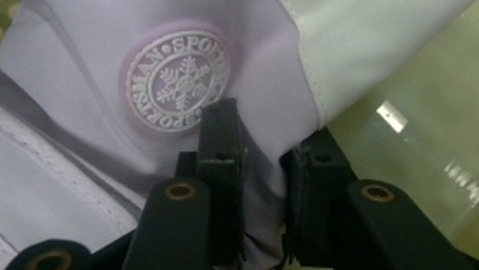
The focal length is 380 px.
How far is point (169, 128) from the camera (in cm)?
8.8
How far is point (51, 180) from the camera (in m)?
0.078
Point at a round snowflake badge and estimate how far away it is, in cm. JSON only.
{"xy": [176, 82], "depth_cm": 8.5}
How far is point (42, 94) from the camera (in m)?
0.086
